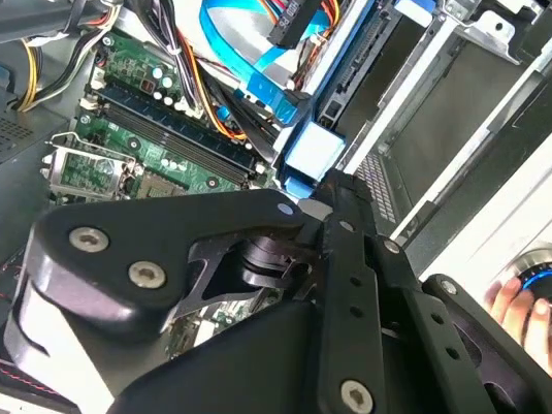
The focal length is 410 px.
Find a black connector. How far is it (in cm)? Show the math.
Location: (288, 31)
Endpoints: (284, 11), (307, 25)
Span in pixels = √((307 − 284)² + (25 − 11)²) = 27 px
Actual span ≈ 1.0 cm
Depth = focal length × actual span ÷ span in pixels = 410 × 1.0 ÷ 27 = 15.2 cm
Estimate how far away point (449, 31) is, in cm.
18.1
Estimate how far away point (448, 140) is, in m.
0.266
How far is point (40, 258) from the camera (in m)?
0.064
